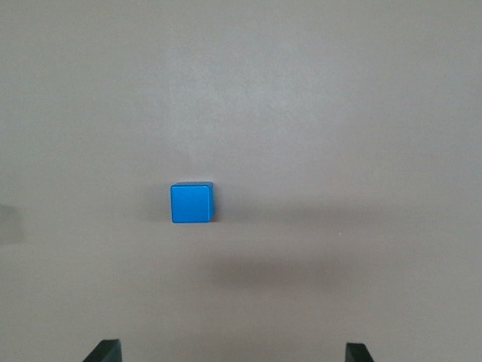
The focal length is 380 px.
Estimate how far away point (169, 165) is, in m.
0.531
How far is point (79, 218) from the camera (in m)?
0.544
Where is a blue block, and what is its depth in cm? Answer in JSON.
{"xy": [190, 198], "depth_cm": 49.3}
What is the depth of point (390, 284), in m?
0.565
